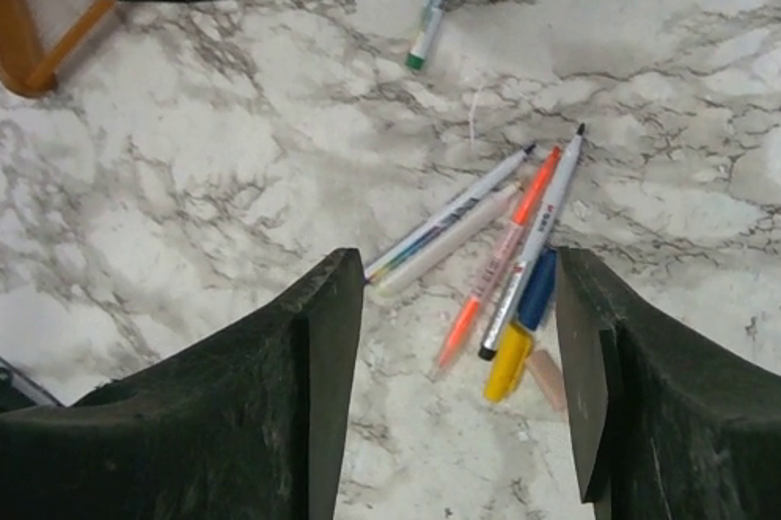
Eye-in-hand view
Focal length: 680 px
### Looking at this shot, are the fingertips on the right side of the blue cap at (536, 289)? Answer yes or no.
No.

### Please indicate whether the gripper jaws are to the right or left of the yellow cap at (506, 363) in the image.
Left.

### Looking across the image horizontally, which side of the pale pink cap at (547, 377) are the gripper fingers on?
Left.

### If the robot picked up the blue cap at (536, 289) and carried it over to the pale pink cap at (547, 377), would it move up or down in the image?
Down.

